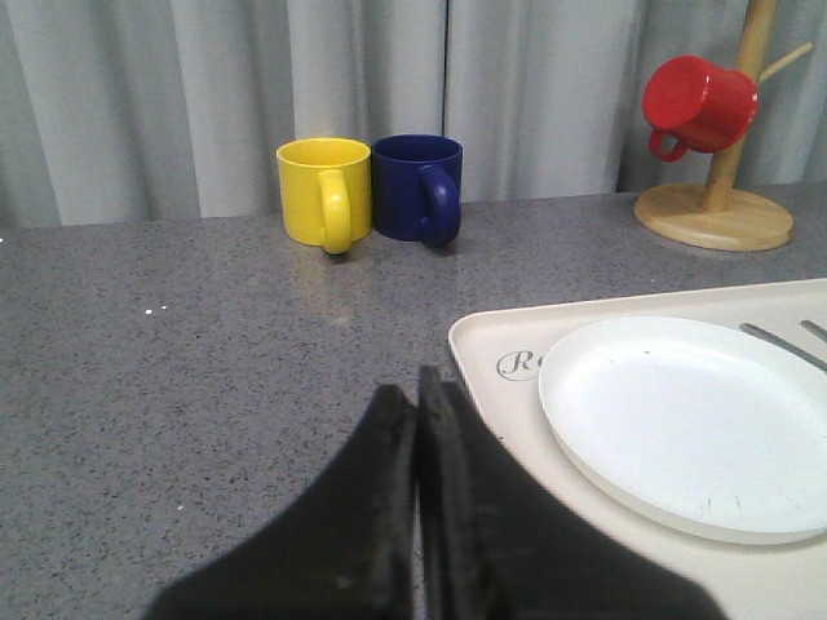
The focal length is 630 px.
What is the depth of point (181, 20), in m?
0.565
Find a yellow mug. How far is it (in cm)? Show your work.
Location: (323, 171)
Edge pixels: (281, 195), (370, 195)
Apparent size = 370 - 281 = 89 px
True size ≈ 8.4 cm
Depth = focal length · true size / apparent size = 630 · 8.4 / 89 = 59.5 cm
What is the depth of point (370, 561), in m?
0.064
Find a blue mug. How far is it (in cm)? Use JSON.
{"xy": [415, 168], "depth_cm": 57.2}
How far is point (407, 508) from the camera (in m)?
0.090
